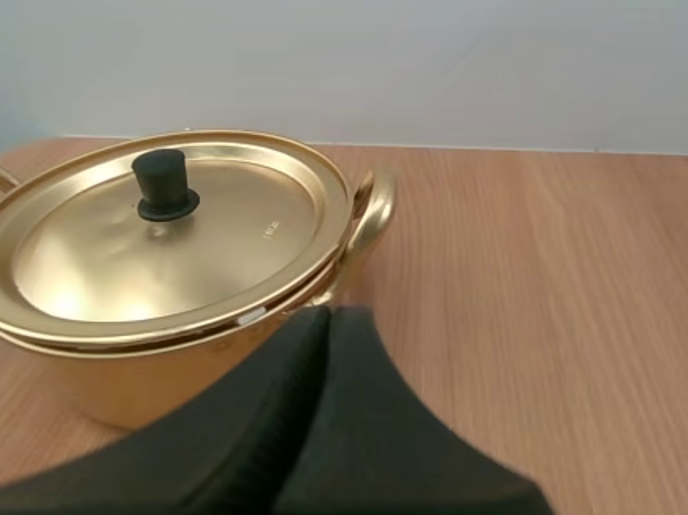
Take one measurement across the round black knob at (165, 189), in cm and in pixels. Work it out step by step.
Physical span ≈ 3.1 cm
Edge pixels: (160, 149), (170, 219)
Span in the image = √((170 - 160)² + (219 - 149)²) = 71 px
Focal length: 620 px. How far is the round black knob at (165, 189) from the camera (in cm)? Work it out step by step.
Depth = focal length · physical span / span in the image = 620 · 3.1 / 71 = 27.1 cm
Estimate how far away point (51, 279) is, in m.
0.234
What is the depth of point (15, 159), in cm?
47.9
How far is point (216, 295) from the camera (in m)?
0.227
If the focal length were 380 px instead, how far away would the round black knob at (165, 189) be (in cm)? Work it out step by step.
Depth = focal length · physical span / span in the image = 380 · 3.1 / 71 = 16.6 cm
